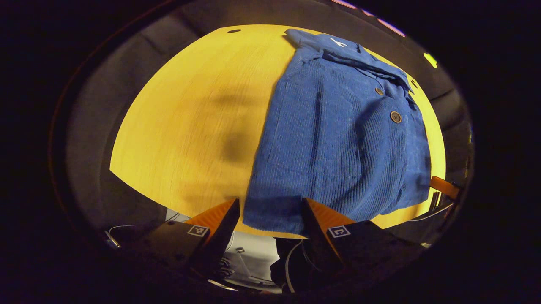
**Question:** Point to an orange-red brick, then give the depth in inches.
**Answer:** not found

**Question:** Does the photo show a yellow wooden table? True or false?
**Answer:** true

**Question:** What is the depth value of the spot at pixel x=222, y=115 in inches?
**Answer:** ~6.1 in

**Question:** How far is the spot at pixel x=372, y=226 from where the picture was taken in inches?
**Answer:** ~2.4 in

